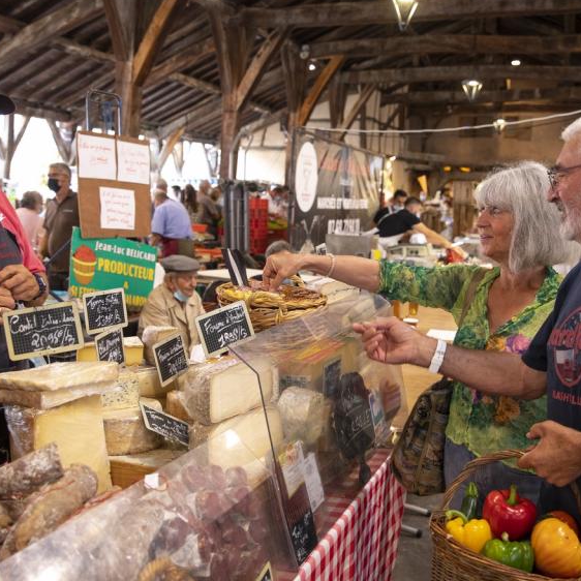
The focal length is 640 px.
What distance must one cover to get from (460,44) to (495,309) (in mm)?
10775

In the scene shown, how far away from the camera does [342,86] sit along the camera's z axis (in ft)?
53.1

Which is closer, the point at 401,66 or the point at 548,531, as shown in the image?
the point at 548,531

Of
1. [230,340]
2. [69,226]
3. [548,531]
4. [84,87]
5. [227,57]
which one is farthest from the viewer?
[84,87]

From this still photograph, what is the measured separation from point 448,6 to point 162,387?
29.8 feet

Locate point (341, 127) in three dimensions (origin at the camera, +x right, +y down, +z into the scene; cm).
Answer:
(134, -425, 1663)

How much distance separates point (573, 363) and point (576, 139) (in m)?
0.54

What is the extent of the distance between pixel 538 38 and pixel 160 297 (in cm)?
991

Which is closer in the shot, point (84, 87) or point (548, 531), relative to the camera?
point (548, 531)

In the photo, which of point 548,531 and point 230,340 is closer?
point 548,531

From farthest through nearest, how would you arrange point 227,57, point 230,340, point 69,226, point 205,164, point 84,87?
point 205,164
point 84,87
point 227,57
point 69,226
point 230,340

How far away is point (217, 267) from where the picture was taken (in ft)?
28.1

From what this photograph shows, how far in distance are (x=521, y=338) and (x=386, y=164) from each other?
8.95 metres

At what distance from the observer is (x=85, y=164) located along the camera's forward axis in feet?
13.2

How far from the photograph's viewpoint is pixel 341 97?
53.2 ft

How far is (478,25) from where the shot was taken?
51.1 feet

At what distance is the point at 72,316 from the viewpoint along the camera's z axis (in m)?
1.61

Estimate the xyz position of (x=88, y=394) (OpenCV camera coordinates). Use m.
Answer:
(-0.43, 0.22, 1.36)

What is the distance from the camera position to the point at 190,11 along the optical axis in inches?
423

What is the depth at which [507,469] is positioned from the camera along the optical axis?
6.28ft

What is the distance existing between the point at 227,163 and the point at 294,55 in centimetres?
391

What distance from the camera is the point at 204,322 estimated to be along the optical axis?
1678 mm

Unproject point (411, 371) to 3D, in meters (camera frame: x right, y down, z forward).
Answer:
(0.71, 0.48, 3.71)
